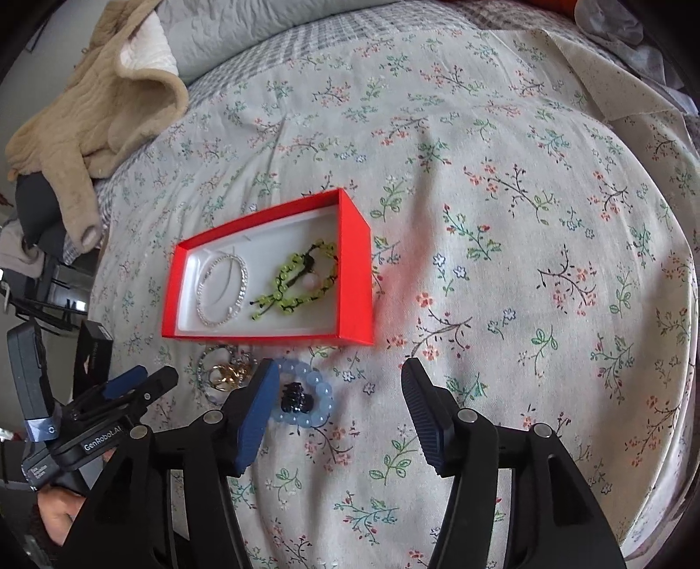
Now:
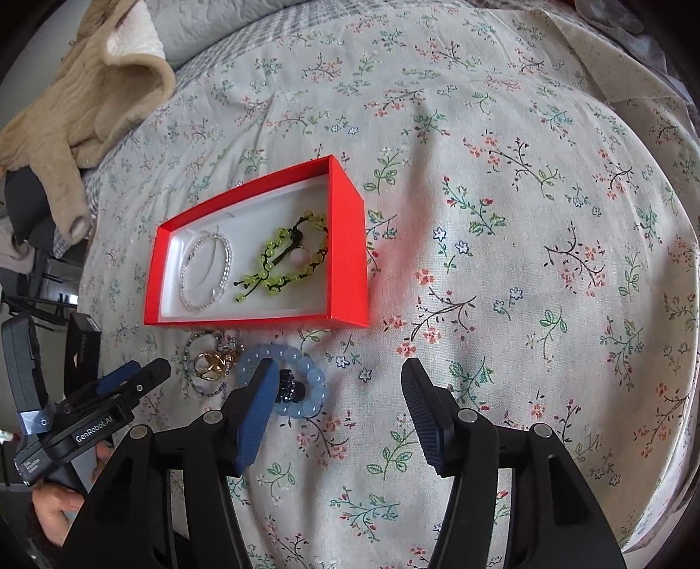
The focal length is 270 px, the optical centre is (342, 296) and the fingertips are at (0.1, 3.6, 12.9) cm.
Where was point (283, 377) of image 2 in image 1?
[294, 389]
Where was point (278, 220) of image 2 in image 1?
[292, 246]
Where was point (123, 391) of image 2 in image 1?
[131, 399]
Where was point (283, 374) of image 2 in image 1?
[293, 386]
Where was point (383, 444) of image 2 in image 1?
[384, 452]
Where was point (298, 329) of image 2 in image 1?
[308, 346]
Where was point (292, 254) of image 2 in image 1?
[304, 278]
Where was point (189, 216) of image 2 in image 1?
[206, 236]
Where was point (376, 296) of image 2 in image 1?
[380, 316]
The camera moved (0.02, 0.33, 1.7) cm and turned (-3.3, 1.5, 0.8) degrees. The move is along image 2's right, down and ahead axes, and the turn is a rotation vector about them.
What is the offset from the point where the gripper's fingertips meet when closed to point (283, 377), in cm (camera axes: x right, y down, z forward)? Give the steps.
In image 1: (294, 389)
Lens distortion: small
Without the rotation = (294, 389) rotated by (3.3, -1.5, -0.8) degrees = (289, 373)
Parallax in x = 289 - 283 = 6 px, too small to triangulate
Estimated depth ~ 17.5 cm
Right of the camera ~ -4.0 cm
Down from the camera ~ 5.5 cm
From the fingertips = (right, down, depth) - fingertips = (-4.0, 5.5, 17.5) - (0.1, 3.6, 12.9) = (-4.1, 1.9, 4.6) cm
Would the fingertips close on that exact spot? no
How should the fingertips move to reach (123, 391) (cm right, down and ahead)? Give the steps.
In image 1: (131, 399)
Lens distortion: too large to triangulate
Estimated depth ~ 14.5 cm
Right of the camera ~ -16.7 cm
Down from the camera ~ 7.2 cm
From the fingertips = (right, down, depth) - fingertips = (-16.7, 7.2, 14.5) - (0.1, 3.6, 12.9) = (-16.8, 3.6, 1.6) cm
Would the fingertips close on that exact spot? no
